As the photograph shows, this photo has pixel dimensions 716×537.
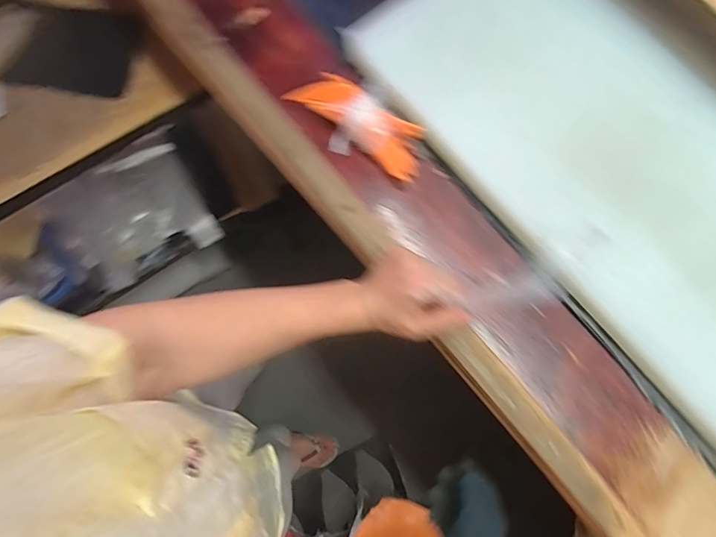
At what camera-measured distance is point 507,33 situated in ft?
1.786

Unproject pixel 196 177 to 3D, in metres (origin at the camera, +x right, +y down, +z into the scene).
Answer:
(-0.423, -0.239, 1.139)

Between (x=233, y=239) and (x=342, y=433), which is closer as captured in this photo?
(x=233, y=239)

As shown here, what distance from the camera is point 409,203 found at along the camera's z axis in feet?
1.581

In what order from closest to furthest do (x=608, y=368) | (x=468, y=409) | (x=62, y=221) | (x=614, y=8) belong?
1. (x=608, y=368)
2. (x=614, y=8)
3. (x=62, y=221)
4. (x=468, y=409)

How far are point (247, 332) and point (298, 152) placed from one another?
0.758ft

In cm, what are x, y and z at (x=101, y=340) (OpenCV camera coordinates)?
(-15.9, 4.5, 27.3)

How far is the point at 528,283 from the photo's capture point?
1.476ft

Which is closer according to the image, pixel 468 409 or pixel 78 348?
pixel 78 348

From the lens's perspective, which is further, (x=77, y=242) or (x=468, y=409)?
(x=468, y=409)

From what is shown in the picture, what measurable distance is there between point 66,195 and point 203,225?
0.994 ft

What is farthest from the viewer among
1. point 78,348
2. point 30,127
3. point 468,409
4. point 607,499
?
point 468,409

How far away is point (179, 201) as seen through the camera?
3.744 feet

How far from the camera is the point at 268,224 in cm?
117.1

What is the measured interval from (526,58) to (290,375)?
42.20 inches

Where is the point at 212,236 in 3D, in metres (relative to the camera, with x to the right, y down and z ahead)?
(-0.393, -0.086, 1.169)

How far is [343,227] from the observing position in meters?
0.459

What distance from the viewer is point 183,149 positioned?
1.137m

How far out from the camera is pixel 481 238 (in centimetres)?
46.9

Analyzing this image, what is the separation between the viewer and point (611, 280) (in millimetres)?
550

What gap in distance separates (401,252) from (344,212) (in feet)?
0.300

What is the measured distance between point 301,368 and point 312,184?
946 millimetres

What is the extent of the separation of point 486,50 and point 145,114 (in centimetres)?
53.1
